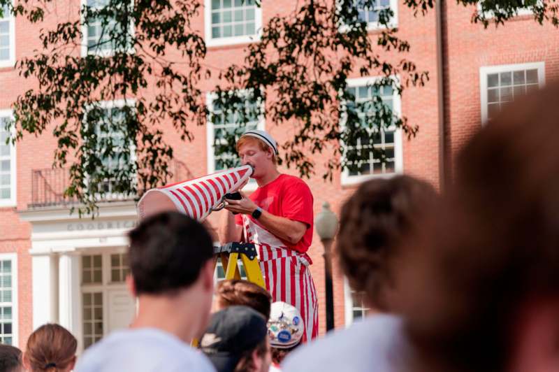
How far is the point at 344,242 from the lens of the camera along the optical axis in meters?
3.55

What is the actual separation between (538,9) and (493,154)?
679 inches

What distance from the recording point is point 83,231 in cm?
3780

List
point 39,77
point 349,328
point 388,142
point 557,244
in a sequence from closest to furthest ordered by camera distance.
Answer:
point 557,244, point 349,328, point 39,77, point 388,142

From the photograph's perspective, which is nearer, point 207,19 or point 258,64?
point 258,64

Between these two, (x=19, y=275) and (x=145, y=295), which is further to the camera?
(x=19, y=275)

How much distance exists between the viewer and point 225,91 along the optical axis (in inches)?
781

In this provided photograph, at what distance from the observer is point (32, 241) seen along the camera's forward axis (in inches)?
1508

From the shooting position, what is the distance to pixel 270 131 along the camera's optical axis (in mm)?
33695

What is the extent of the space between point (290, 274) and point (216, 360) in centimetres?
423

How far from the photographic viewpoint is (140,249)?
3.83 metres

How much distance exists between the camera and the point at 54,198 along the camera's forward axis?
3790cm

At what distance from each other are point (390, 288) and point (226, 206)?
15.7 ft

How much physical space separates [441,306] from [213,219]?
115 feet

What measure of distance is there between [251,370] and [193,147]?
31.5 metres

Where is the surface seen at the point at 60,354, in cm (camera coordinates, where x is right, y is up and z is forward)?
(-114, -88, 759)

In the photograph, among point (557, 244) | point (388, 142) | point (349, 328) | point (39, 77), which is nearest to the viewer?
point (557, 244)

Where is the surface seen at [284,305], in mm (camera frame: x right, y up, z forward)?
(25, -574, 7035)

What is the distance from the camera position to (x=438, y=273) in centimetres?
134

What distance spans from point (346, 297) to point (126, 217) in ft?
20.3

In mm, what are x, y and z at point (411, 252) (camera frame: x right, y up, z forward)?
(129, -65, 1428)

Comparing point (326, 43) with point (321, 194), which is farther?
point (321, 194)

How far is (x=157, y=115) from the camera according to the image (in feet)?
104
